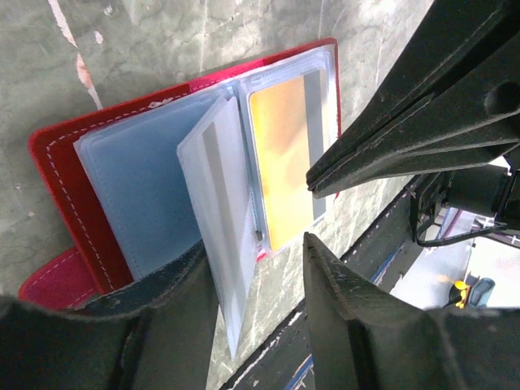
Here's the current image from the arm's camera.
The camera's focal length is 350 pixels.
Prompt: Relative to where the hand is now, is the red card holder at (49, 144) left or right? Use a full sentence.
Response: The side of the gripper that the red card holder at (49, 144) is on is the left.

